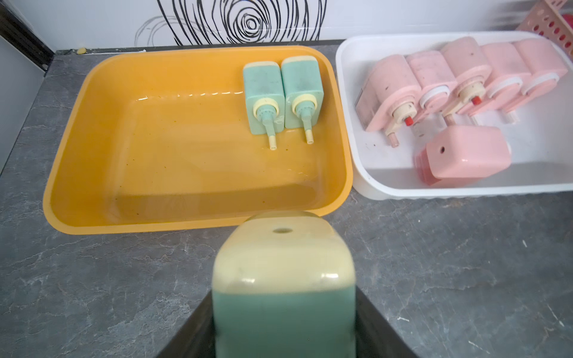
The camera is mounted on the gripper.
Which one is farther, camera-wise: the spot at (464, 166) or the spot at (322, 106)? Answer: The spot at (322, 106)
Farther one, the spot at (64, 14) or the spot at (199, 147)? Answer: The spot at (64, 14)
How far is the spot at (64, 14) away from the spot at (116, 338)? Answer: 0.533 meters
